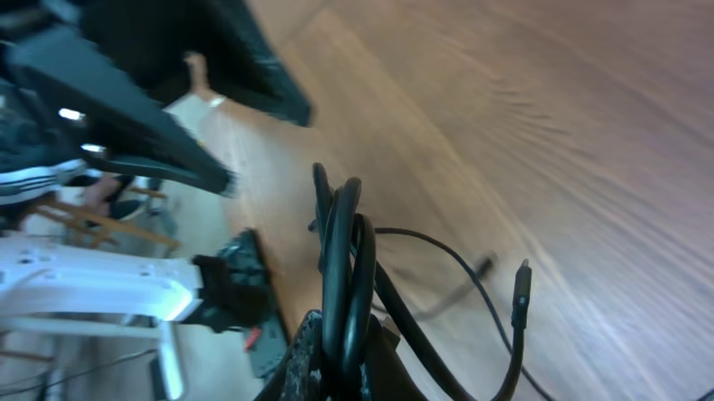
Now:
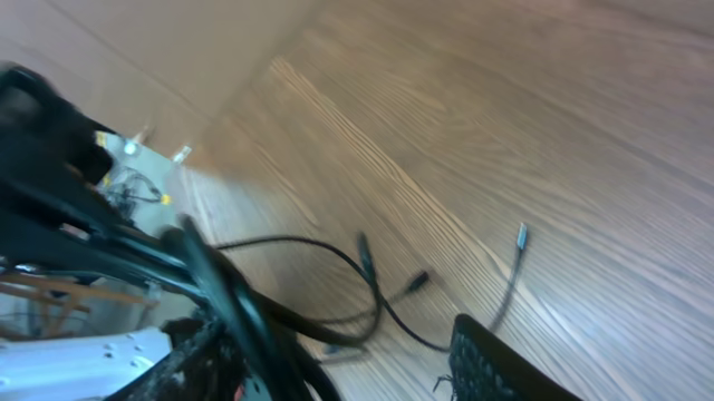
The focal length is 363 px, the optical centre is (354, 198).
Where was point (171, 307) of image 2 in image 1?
[195, 249]
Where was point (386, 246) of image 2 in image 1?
[417, 214]
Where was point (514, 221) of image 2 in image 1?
[559, 204]
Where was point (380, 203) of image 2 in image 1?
[417, 170]
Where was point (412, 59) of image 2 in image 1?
[469, 22]
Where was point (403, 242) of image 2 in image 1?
[436, 212]
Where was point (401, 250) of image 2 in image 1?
[432, 219]
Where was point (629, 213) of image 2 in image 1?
[691, 210]
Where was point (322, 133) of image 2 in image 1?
[364, 91]
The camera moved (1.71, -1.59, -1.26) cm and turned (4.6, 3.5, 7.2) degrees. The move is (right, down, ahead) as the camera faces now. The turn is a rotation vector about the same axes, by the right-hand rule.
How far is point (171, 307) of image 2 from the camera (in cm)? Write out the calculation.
In image 1: (195, 249)
Lens distortion: small
Without the rotation = (195, 249) rotated by (-4.6, -3.5, -7.2) degrees = (175, 303)
Disparity in x = 175 - 171 = 4 px, too small to triangulate
Depth ~ 189.2 cm
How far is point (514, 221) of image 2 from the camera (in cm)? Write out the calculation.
In image 1: (559, 204)
Lens distortion: small
Without the rotation = (559, 204) rotated by (-4.6, -3.5, -7.2) degrees = (532, 209)
Disparity in x = 532 - 514 = 18 px
Pixels from centre = 532 - 354 = 178 px
Depth = (focal length * move right - pixels from centre * move ahead) / disparity = (363 * 1.71 - 178 * (-1.26)) / 18 = (620.73 - (-224.28)) / 18 = 845.01 / 18 = 46.9 cm
